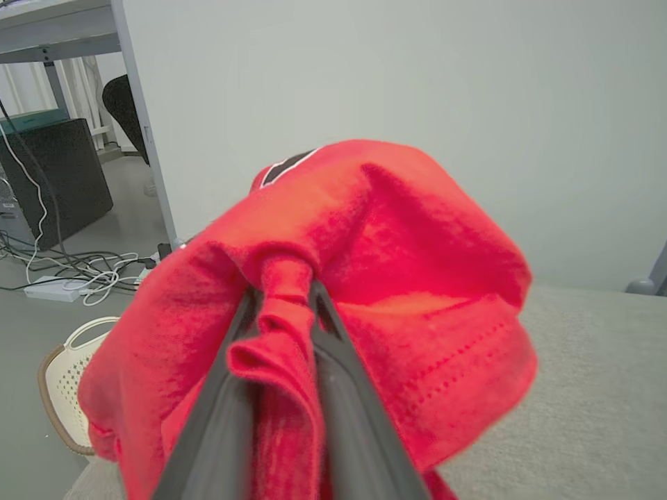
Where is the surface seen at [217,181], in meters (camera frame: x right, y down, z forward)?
(-0.259, -0.155, 0.740)

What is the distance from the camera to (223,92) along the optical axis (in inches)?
25.56

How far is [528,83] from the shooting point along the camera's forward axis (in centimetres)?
55.7

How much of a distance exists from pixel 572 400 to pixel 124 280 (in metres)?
1.132

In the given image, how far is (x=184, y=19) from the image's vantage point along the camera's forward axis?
59.8 centimetres

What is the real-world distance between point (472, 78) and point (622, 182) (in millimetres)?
302

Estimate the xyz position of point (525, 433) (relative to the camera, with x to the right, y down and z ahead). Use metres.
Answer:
(0.127, 0.122, 0.229)

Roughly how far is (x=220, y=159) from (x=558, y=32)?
612 mm

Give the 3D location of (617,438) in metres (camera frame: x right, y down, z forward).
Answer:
(0.184, 0.123, 0.225)

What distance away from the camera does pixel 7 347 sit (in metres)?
0.729

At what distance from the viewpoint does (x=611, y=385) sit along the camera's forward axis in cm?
26.5

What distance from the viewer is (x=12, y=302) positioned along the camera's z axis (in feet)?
2.937

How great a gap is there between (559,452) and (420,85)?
0.546 metres

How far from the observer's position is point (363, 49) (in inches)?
22.72

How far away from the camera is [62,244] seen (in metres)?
1.166

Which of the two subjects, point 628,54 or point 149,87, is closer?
point 628,54

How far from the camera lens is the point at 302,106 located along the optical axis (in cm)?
63.6

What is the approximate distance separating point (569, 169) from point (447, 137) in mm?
203

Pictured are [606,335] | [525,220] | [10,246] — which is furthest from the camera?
[10,246]

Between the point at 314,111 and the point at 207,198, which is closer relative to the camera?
the point at 314,111

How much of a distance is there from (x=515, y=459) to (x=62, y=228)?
60.32 inches

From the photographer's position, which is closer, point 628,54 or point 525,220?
point 628,54

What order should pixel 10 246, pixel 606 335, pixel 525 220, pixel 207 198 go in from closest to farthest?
pixel 606 335 < pixel 525 220 < pixel 207 198 < pixel 10 246
